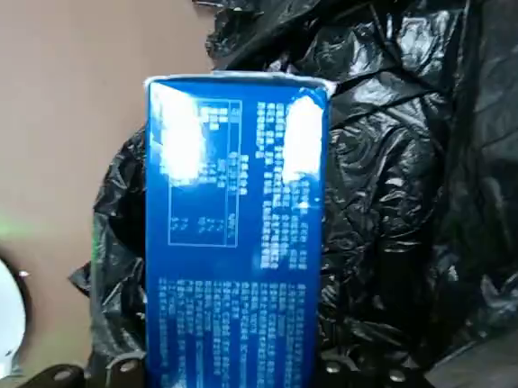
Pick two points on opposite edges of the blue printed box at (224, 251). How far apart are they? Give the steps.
True size ~ 4.7 cm
Edge pixels: (145, 251), (320, 251)
Apparent size = 320 - 145 = 175 px
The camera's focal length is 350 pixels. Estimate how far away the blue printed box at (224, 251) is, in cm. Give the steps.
Distance = focal length * true size / apparent size = 350 * 4.7 / 175 = 9.4 cm
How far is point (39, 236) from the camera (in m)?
0.378
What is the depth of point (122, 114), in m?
0.315
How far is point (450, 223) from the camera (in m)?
0.170
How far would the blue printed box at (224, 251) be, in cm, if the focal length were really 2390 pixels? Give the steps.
Distance = focal length * true size / apparent size = 2390 * 4.7 / 175 = 64.2 cm
